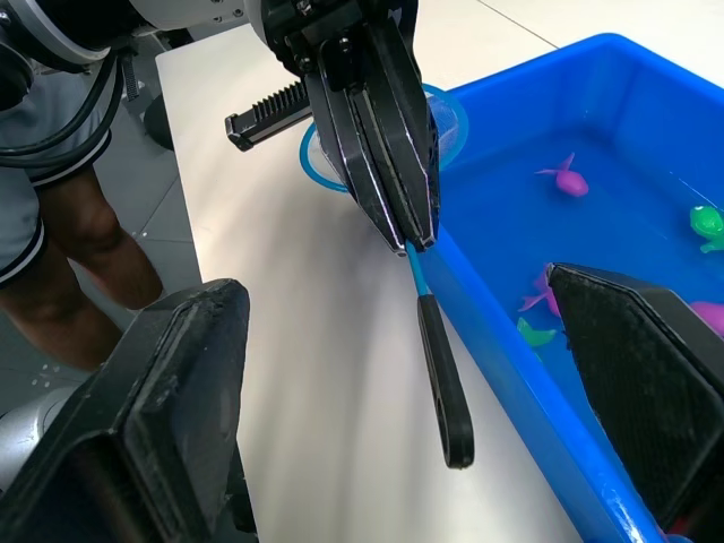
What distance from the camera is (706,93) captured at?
0.254 m

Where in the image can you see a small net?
(415, 281)

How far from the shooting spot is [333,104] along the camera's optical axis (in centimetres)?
14.4

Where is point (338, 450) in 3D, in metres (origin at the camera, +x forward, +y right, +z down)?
(0.235, -0.013, 0.098)

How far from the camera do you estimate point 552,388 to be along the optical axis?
0.541 ft

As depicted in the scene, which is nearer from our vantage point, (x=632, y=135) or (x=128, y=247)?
(x=632, y=135)

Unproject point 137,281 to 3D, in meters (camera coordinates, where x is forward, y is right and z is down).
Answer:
(0.956, -0.489, 0.029)

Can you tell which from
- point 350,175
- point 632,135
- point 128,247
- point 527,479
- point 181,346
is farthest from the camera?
point 128,247

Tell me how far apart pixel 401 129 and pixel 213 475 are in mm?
102

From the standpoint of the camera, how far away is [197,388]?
0.064 m

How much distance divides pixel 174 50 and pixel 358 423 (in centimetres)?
64.5

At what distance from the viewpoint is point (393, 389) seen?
25.1cm

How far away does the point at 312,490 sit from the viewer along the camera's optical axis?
22.6 cm

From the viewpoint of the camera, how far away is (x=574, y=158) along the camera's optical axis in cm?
31.6

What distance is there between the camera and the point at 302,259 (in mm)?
327

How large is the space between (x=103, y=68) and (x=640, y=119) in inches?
13.66

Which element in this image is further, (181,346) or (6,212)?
(6,212)

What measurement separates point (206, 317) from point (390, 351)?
0.203 metres
